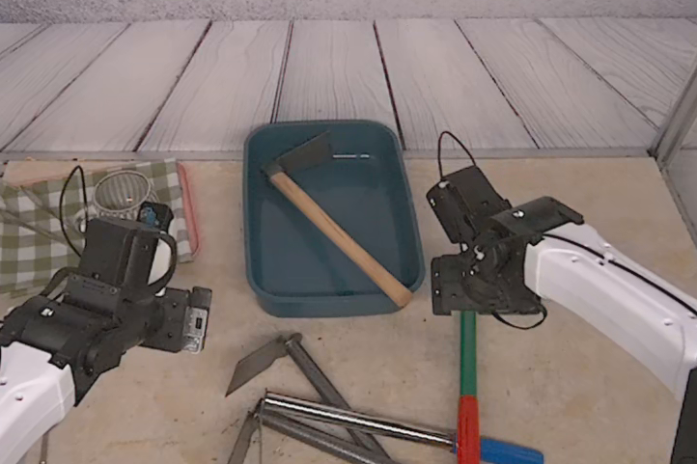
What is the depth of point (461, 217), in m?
0.740
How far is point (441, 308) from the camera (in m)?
0.825
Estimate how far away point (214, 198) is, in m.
1.166
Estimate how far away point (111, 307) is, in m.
0.617
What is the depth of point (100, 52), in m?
1.124
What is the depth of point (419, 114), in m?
1.214
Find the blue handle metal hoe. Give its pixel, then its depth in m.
(510, 454), 0.867 m
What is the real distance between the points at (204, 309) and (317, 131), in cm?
51.6
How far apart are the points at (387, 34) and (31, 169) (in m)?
0.633
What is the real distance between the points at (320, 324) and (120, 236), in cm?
46.9
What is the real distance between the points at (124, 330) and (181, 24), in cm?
60.5
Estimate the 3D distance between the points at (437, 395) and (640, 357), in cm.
42.2
